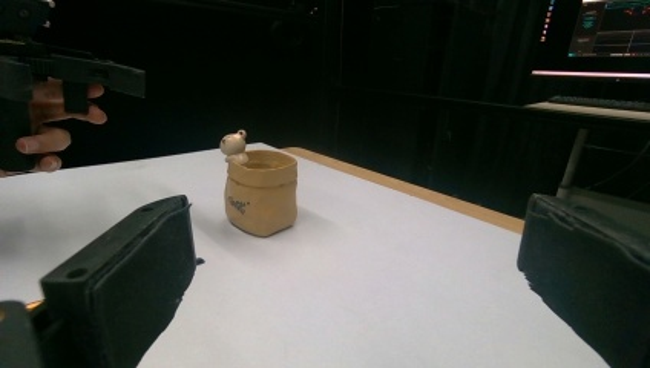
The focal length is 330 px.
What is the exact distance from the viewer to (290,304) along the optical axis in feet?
0.86

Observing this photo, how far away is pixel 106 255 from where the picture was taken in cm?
6.1

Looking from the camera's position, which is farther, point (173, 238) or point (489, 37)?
point (489, 37)

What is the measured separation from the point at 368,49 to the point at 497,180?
36.59 inches

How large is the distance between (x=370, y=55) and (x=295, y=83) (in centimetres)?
43.8

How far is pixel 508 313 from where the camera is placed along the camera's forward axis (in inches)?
10.49

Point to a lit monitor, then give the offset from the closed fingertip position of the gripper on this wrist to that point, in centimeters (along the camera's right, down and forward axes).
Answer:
(609, 26), offset (105.6, -59.5, 112.7)

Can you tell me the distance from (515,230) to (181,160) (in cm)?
54.5

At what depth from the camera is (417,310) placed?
0.26 m

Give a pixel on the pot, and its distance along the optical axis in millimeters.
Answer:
[261, 190], 340 millimeters

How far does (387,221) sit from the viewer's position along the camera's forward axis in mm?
412

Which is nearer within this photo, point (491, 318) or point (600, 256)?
point (600, 256)

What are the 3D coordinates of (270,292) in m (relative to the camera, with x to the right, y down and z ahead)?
(-0.045, 0.089, 0.275)

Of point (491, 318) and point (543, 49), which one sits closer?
point (491, 318)

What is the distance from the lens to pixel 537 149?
5.238 ft

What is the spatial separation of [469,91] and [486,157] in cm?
36.2

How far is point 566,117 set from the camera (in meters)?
0.95

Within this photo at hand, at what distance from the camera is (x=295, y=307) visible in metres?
0.26

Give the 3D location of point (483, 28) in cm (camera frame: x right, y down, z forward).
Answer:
(70.2, -68.8, 146.1)
